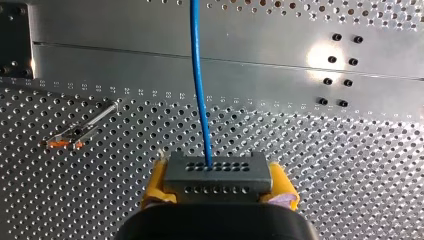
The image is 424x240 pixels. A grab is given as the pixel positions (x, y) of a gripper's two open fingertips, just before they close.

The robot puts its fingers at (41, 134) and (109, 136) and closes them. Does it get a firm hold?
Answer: Yes

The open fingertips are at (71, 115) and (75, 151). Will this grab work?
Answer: Yes

